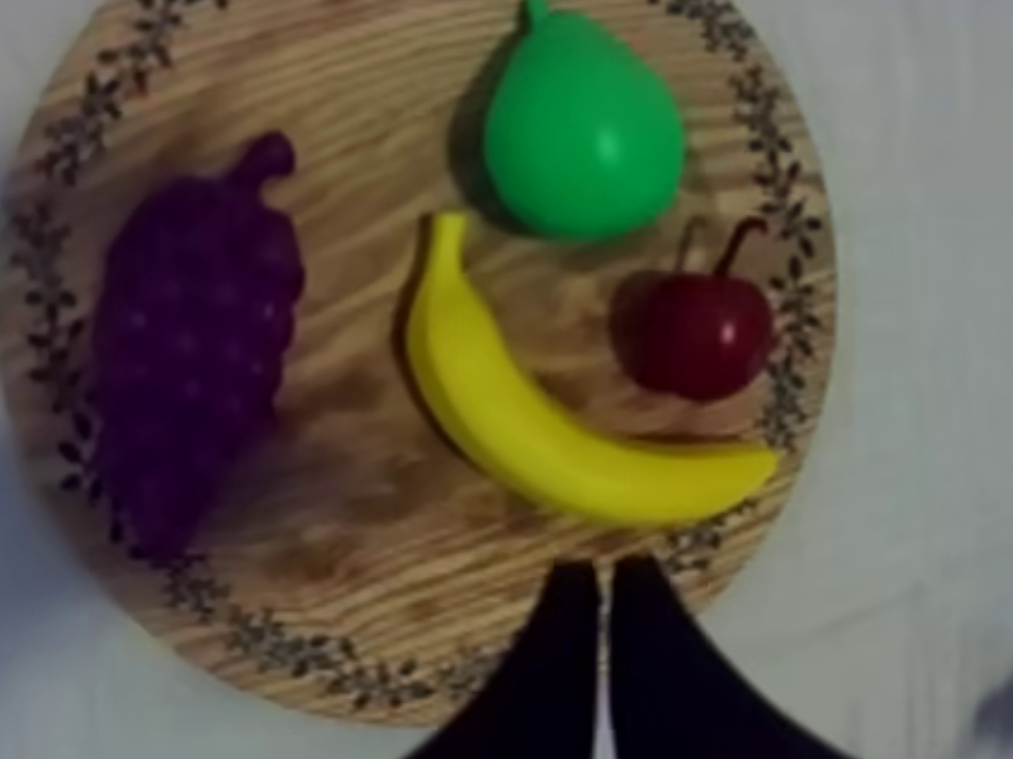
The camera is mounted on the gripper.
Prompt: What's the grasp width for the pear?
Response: I'd put it at 7.2 centimeters.

